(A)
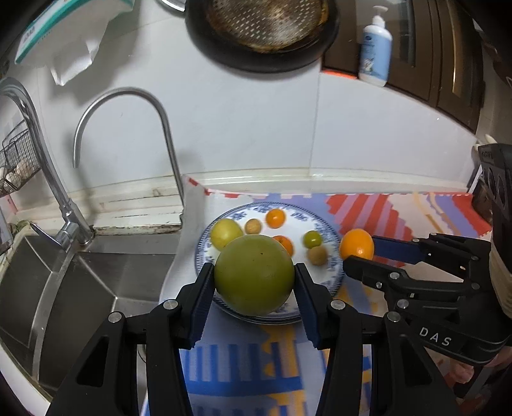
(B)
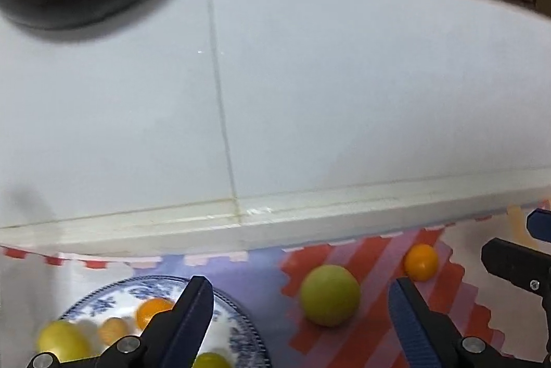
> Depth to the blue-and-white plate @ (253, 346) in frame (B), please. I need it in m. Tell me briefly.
Approximately 0.222 meters.
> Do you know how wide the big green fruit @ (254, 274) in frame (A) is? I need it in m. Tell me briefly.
0.044 meters, roughly.
